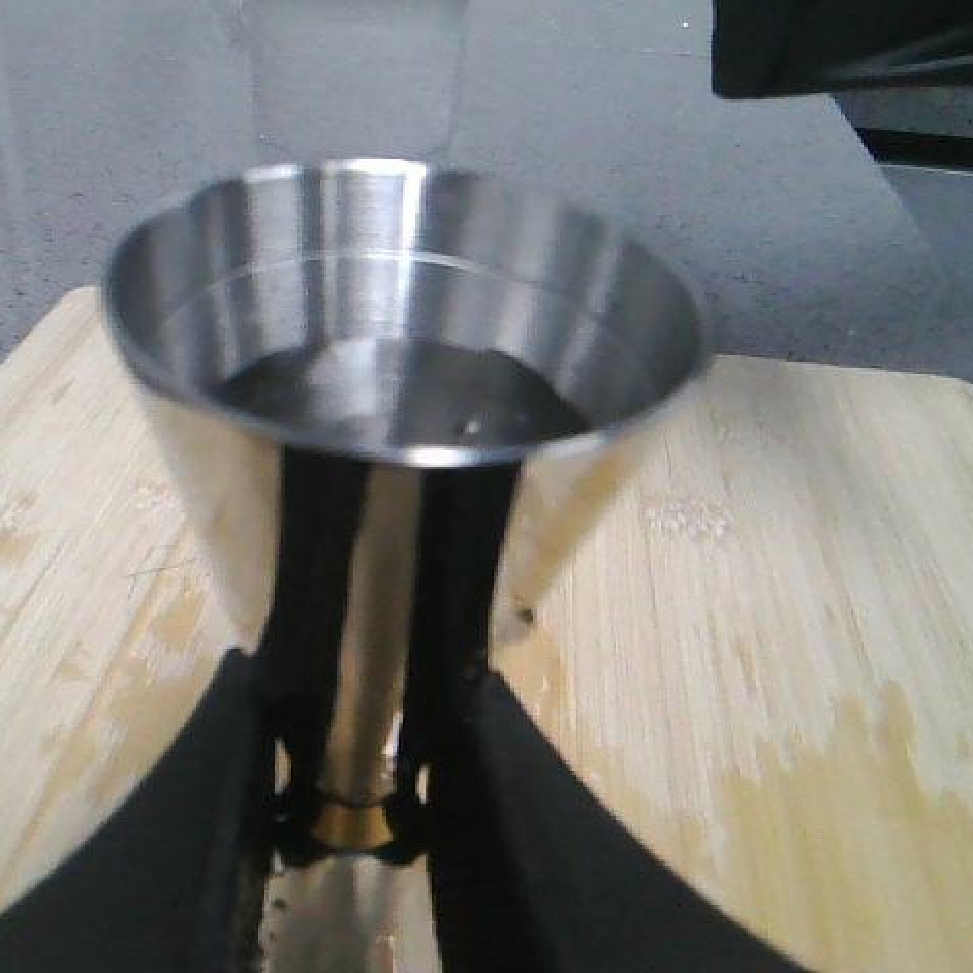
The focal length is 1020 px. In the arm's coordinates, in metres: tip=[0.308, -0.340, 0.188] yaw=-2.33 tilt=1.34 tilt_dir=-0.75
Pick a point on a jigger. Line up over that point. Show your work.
Jigger: pixel (401, 377)
Where the gripper would land: (357, 866)
Gap right in the picture ≈ 0.005 m
Gap up in the picture ≈ 0.011 m
Picture right, in the arm's axes = (cos(yaw), sin(yaw)) = (cos(-2.33), sin(-2.33)) = (-0.688, -0.725)
Picture up, in the arm's axes = (-sin(yaw), cos(yaw)) = (0.725, -0.688)
Move = gap right * picture right + gap up * picture up = 0.005 * (-0.688, -0.725) + 0.011 * (0.725, -0.688) = (0.005, -0.011) m
Target = tip + move = (0.308, -0.340) + (0.005, -0.011) = (0.313, -0.351) m
Distance to move = sqrt(0.005^2 + (-0.011)^2) = 0.012 m
Lined up before moving (within 0.02 m)? 0.012 < 0.02, so yes
